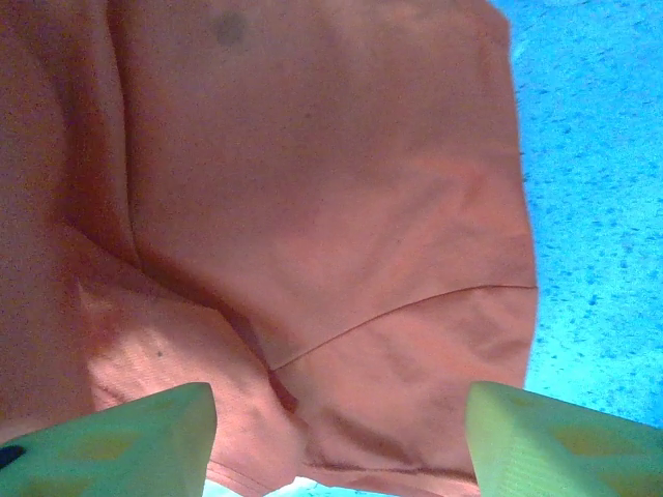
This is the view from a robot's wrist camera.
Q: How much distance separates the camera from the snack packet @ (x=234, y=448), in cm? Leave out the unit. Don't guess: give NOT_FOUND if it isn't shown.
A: NOT_FOUND
